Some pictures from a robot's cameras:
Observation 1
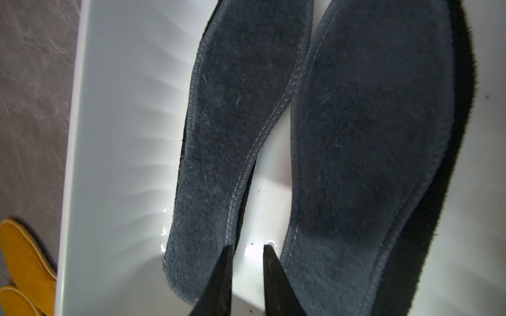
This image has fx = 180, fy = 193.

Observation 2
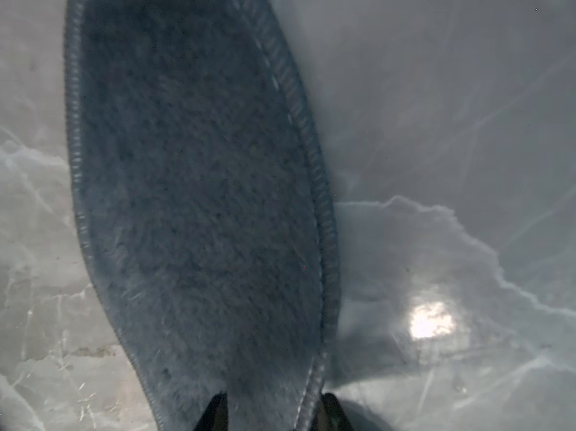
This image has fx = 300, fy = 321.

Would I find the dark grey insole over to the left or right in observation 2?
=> left
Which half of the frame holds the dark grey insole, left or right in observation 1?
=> right
